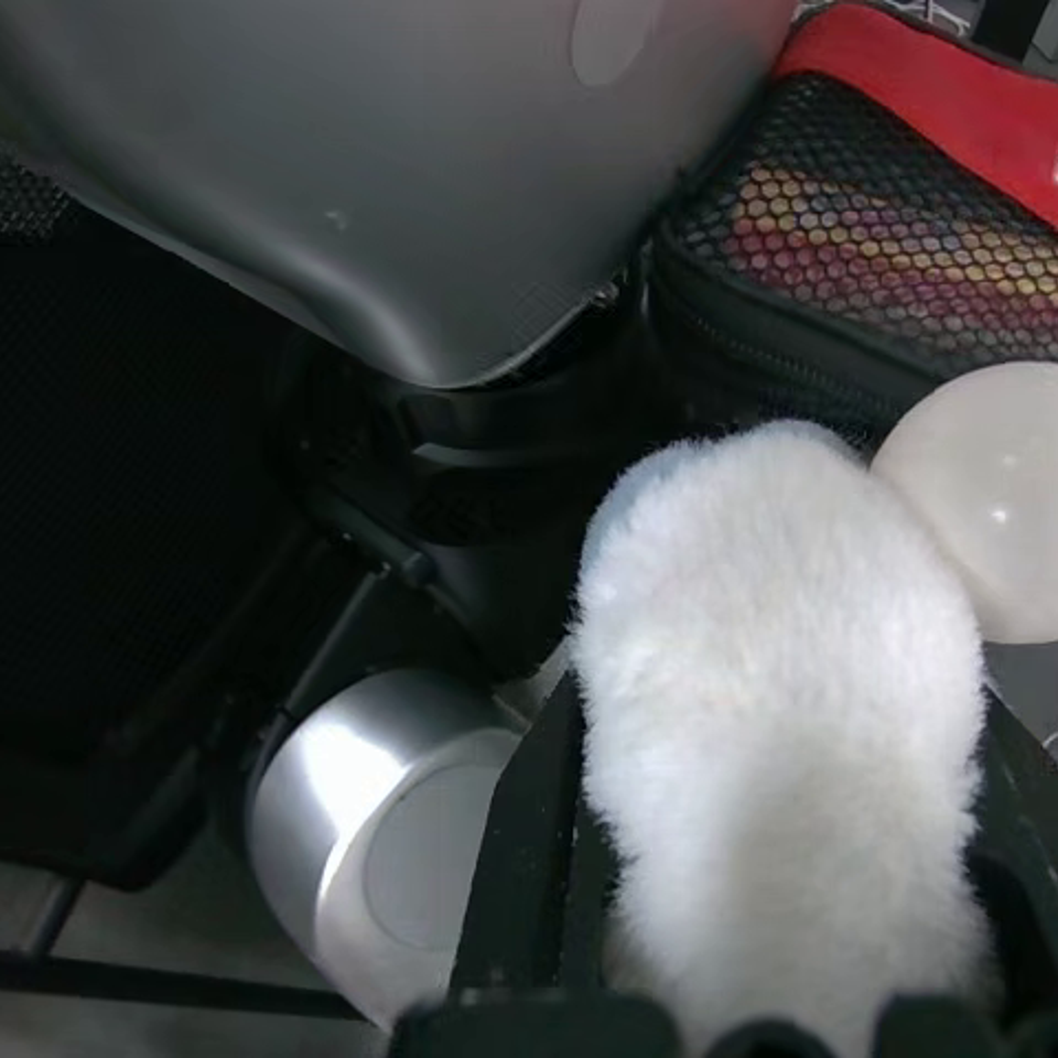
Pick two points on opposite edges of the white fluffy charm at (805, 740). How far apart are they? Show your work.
True span ≈ 3.3 cm
Endpoints: (584, 768), (984, 719)
Span in pixels = √((984 − 584)² + (768 − 719)²) = 403 px
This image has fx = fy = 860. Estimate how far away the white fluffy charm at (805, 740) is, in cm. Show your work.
Distance = focal length × true span / span in pixels = 860 × 3.3 / 403 = 7.0 cm
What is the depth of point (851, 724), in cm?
6.5
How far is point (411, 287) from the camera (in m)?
0.128
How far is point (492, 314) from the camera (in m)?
0.141
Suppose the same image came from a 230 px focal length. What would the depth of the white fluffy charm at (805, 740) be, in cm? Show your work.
Distance = focal length × true span / span in pixels = 230 × 3.3 / 403 = 1.9 cm
